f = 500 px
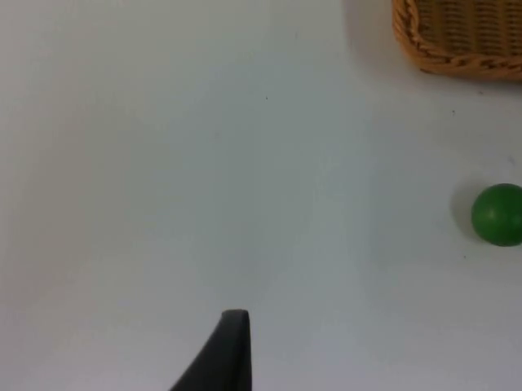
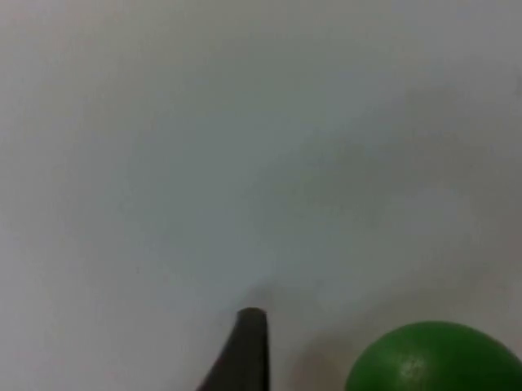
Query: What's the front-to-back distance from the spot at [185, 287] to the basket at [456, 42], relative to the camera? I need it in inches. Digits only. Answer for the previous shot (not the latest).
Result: 2.1
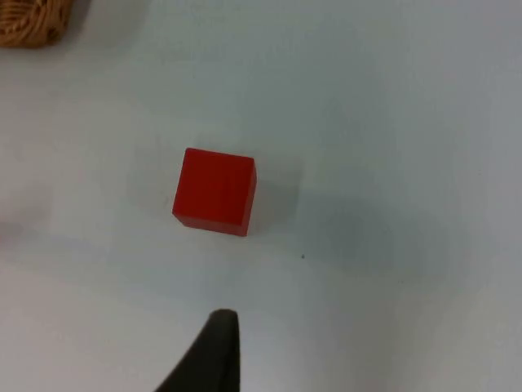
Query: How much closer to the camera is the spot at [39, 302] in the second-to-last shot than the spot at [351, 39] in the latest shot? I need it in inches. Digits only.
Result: 10.8
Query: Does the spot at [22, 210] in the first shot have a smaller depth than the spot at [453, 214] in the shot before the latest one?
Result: No.
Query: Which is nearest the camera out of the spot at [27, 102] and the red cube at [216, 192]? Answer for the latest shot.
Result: red cube at [216, 192]
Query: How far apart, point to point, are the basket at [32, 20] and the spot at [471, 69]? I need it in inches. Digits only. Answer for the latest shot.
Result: 13.2
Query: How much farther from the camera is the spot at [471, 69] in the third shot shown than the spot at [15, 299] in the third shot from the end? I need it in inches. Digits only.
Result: 2.6
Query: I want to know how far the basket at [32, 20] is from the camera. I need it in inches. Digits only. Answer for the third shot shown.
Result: 14.0
